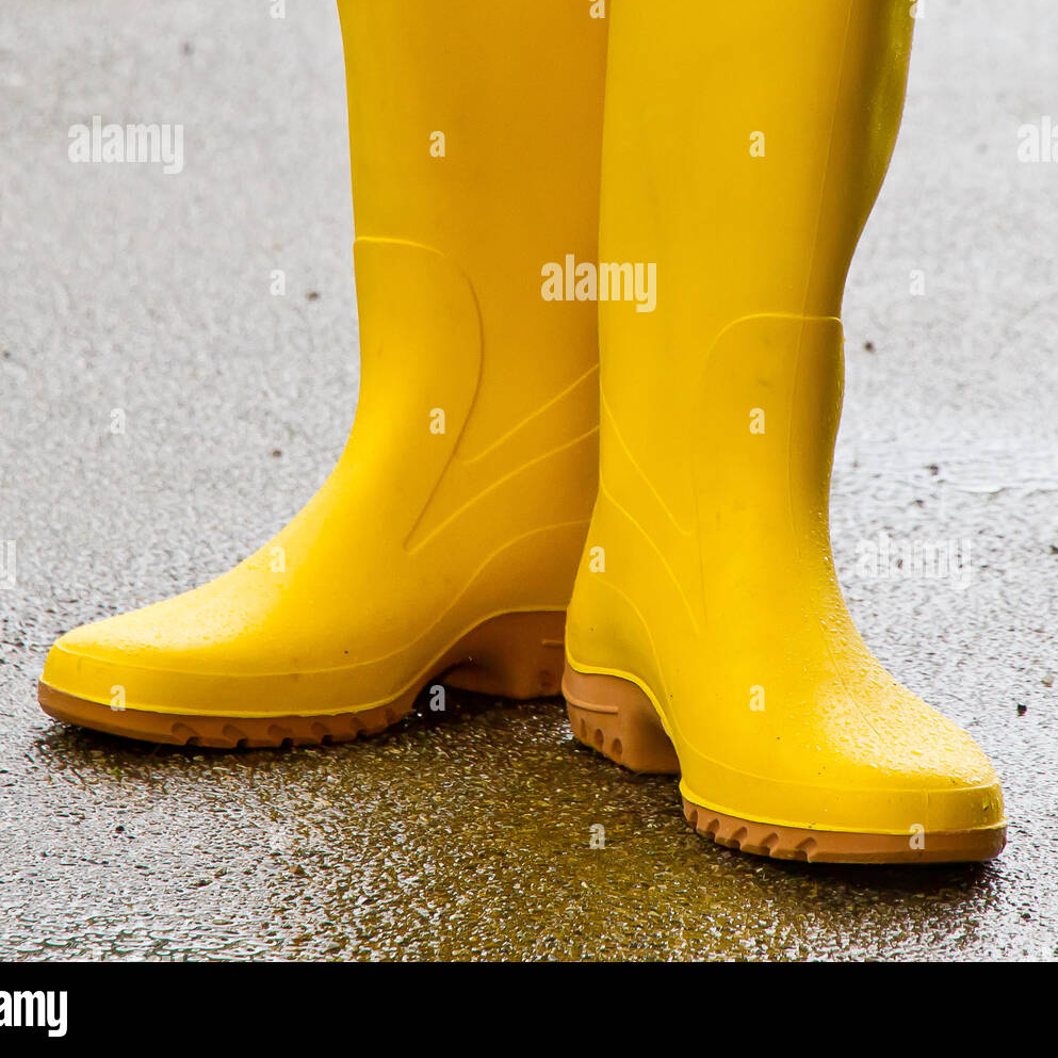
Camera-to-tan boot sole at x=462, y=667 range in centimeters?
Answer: Approx. 122.3 centimeters.
